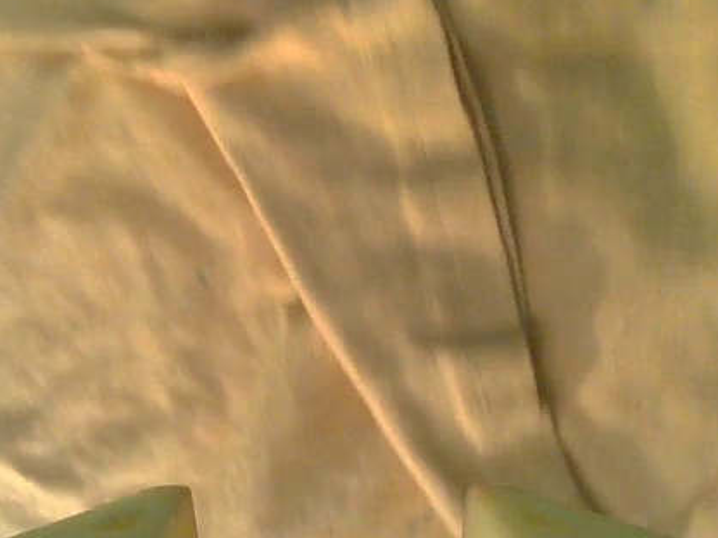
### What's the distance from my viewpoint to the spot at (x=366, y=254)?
approximately 18.3 centimeters

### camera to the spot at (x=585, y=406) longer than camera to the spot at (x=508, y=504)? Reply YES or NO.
YES

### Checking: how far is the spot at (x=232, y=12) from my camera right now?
approximately 19.0 centimeters

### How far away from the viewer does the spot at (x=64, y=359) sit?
approximately 21.9 centimeters

